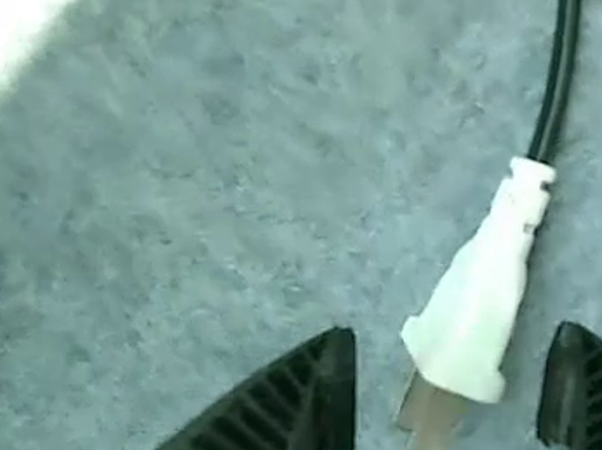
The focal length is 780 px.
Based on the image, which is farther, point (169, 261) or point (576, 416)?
point (169, 261)

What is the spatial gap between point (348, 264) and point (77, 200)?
52 mm

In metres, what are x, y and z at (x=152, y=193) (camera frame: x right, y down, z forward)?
(-0.027, -0.006, 0.150)

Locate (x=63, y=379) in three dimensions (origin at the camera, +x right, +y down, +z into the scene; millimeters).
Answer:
(-46, 31, 165)

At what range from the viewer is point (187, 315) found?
0.507 ft

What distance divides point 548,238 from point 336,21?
52mm

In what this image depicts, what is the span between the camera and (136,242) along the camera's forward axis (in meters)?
0.153

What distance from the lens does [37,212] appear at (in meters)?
0.157

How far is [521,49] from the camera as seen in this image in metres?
0.126

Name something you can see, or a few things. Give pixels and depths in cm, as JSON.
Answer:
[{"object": "white two-prong plug", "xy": [467, 304], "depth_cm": 12.6}]

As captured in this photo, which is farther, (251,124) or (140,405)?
(140,405)

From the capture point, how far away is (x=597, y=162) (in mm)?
127

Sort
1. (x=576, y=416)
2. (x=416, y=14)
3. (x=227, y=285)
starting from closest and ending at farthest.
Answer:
1. (x=576, y=416)
2. (x=416, y=14)
3. (x=227, y=285)

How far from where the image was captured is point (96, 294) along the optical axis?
0.158m

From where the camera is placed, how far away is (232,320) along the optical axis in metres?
0.153

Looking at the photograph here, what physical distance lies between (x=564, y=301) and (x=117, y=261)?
83mm

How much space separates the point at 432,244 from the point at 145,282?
5.5cm

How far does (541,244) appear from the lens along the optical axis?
0.134m
